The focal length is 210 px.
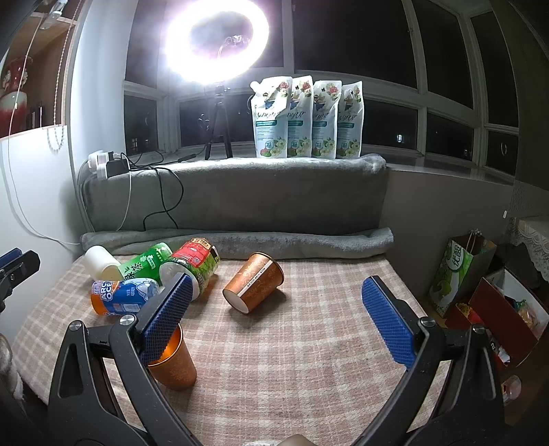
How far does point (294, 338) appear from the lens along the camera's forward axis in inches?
10.06

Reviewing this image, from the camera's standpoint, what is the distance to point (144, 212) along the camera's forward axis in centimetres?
45.4

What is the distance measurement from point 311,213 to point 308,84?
32.8 centimetres

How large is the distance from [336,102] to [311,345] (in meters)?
0.52

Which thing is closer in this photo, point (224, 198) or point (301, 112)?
point (224, 198)

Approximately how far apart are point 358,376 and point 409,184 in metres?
0.42

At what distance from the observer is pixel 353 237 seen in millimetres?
428

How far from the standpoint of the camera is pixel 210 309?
30.7 cm

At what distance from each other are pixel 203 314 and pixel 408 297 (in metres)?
0.34

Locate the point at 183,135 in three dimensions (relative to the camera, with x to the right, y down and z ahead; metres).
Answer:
(-0.565, -0.498, 1.130)

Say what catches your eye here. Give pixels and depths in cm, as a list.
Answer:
- table (309, 343): 24.6 cm

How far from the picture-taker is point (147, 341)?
5.9 cm

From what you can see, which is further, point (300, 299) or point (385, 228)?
point (385, 228)

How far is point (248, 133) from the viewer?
1147 mm

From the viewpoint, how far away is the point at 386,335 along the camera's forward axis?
2.97 inches

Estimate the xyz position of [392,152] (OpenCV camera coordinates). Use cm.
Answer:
(72.5, -39.9, 112.6)

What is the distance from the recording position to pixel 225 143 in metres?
0.49

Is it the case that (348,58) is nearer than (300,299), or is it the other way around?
(300,299)
